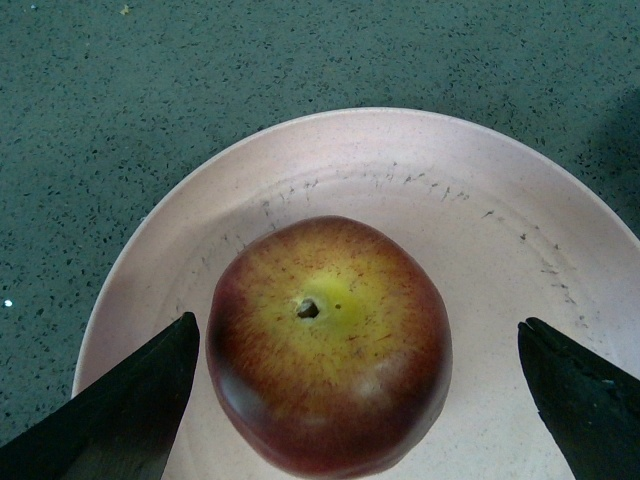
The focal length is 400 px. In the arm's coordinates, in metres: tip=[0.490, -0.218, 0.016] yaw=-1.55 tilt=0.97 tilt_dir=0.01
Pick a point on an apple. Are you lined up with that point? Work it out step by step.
Apple: at (330, 334)
Where the gripper would land if lowered vertically: (354, 329)
Error right in the image ≈ -0.007 m
Error up in the image ≈ -0.002 m
Image right, in the arm's axes = (cos(yaw), sin(yaw)) = (cos(-1.55), sin(-1.55)) = (0.021, -1.000)
Image up, in the arm's axes = (-sin(yaw), cos(yaw)) = (1.000, 0.021)
Move = error right × image right + error up × image up = -0.007 × (0.021, -1.000) + (-0.002) × (1.000, 0.021) = (-0.002, 0.007) m
Target = tip + move = (0.490, -0.218) + (-0.002, 0.007) = (0.488, -0.211) m
Length of the move = √((-0.002)² + 0.007²) = 0.007 m
Lined up (within 0.02 m)? 0.007 < 0.02, so yes
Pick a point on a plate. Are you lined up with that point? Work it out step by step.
Plate: at (514, 240)
Where the gripper would land if lowered vertically: (354, 329)
Error right in the image ≈ 0.080 m
Error up in the image ≈ 0.056 m
Image right, in the arm's axes = (cos(yaw), sin(yaw)) = (cos(-1.55), sin(-1.55)) = (0.021, -1.000)
Image up, in the arm's axes = (-sin(yaw), cos(yaw)) = (1.000, 0.021)
Move = error right × image right + error up × image up = 0.080 × (0.021, -1.000) + 0.056 × (1.000, 0.021) = (0.058, -0.079) m
Target = tip + move = (0.490, -0.218) + (0.058, -0.079) = (0.548, -0.297) m
Length of the move = √(0.058² + (-0.079)²) = 0.098 m
Lined up (within 0.02 m)? 0.098 ≥ 0.02, so no
